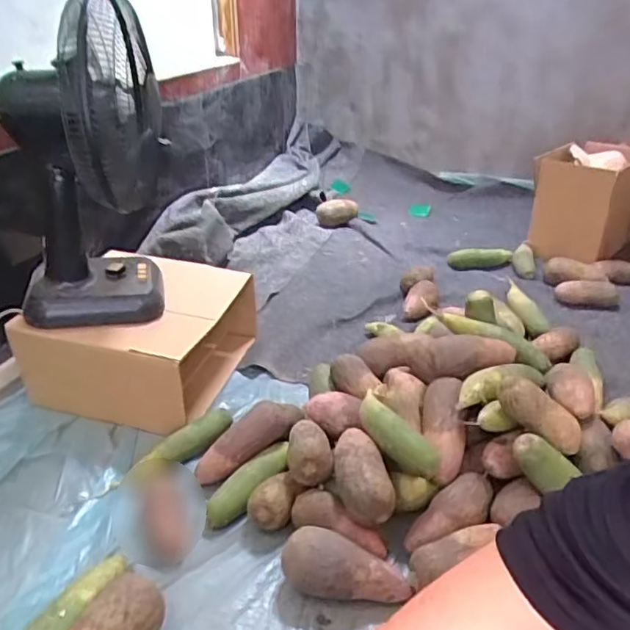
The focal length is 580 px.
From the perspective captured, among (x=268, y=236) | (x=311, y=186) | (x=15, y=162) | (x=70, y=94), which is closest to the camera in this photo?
(x=70, y=94)

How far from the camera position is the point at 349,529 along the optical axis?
0.817 meters

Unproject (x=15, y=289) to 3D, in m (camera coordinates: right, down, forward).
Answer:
(-0.659, -0.056, 1.272)

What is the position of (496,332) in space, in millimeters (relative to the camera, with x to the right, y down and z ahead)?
(337, 33, 1071)

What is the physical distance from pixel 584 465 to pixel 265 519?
0.477 meters

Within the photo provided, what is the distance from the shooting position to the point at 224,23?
75.76 inches

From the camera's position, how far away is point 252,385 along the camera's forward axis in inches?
46.09

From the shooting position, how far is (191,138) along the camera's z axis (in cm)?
176.7

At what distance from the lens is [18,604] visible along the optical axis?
765 mm

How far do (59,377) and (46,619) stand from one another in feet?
1.474

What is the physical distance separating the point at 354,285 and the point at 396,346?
43.9 centimetres

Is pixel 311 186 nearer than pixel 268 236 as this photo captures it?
No

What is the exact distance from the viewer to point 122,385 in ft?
3.380

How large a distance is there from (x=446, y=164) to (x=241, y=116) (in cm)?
87.7

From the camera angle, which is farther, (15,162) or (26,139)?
(15,162)

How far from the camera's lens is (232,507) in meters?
0.874

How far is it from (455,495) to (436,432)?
0.098 m

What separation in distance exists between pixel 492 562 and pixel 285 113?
2.383 meters

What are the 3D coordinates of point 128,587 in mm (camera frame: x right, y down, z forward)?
(-223, 326, 689)

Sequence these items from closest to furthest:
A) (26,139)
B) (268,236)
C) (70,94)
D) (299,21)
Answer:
(70,94), (26,139), (268,236), (299,21)

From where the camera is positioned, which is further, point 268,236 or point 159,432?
point 268,236

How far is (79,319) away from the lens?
1087mm

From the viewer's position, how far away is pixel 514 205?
2.117 metres
